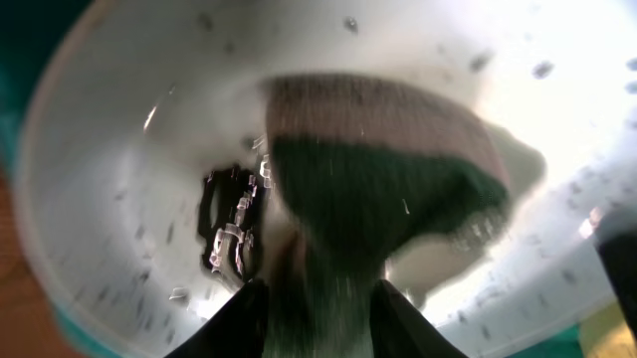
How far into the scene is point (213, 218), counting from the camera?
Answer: 9.7 cm
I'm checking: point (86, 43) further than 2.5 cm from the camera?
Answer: Yep
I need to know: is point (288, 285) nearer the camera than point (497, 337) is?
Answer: Yep
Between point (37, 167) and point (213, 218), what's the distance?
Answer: 4.3 cm
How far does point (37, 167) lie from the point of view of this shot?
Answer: 6.7 cm
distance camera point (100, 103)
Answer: 6.7 cm
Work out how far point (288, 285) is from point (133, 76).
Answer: 7.1 cm
